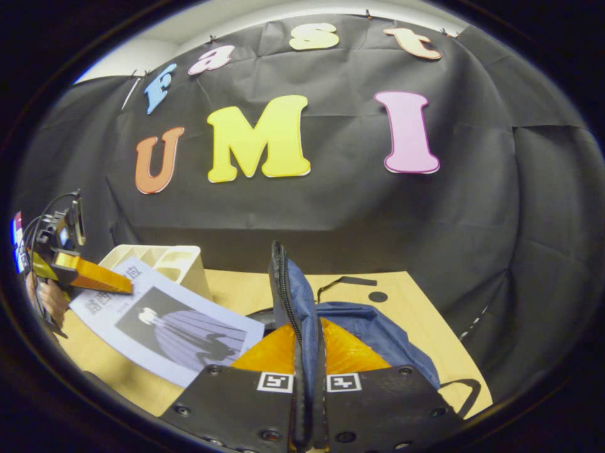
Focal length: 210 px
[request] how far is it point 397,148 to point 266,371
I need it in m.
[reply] 0.585 meters
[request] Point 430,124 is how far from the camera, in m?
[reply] 0.445 meters
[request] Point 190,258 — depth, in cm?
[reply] 43.7 centimeters
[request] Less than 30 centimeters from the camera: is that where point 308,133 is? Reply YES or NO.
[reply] NO
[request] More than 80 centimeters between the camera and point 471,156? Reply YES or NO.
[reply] NO
